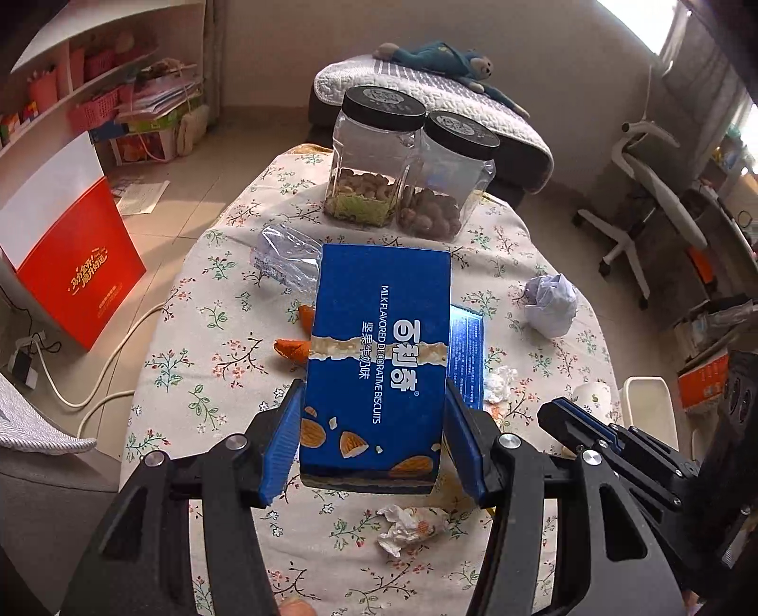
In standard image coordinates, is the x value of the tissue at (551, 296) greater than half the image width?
Yes.
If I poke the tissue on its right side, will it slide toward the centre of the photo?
Yes.
